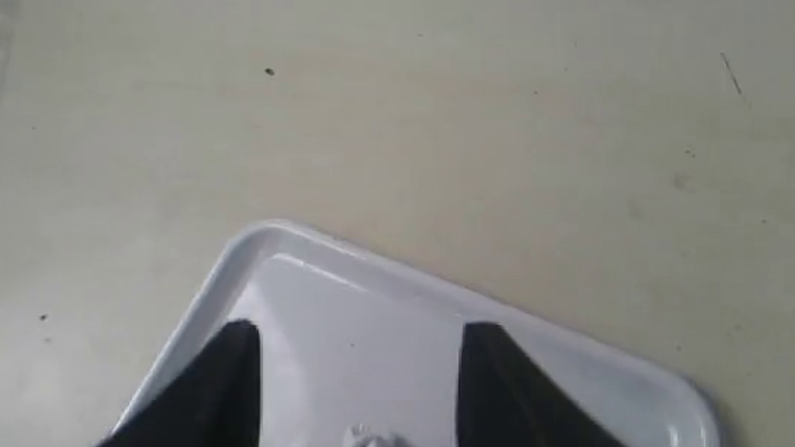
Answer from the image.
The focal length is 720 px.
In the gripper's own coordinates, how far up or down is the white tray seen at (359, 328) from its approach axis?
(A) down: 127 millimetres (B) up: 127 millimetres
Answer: A
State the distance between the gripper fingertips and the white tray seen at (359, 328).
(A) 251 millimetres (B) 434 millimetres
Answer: A
